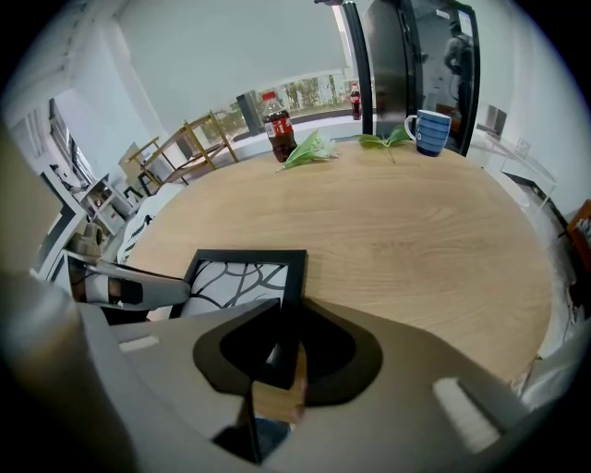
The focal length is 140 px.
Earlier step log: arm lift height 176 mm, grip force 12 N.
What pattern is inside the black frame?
It has dark curving lines on a pale background.
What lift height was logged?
176 mm
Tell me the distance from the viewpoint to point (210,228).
220 mm
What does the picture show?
A fisheye view from a gripper over a round wooden table holding a cola bottle, green leaves, a blue mug and a black-framed picture.
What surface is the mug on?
A light wooden tabletop.
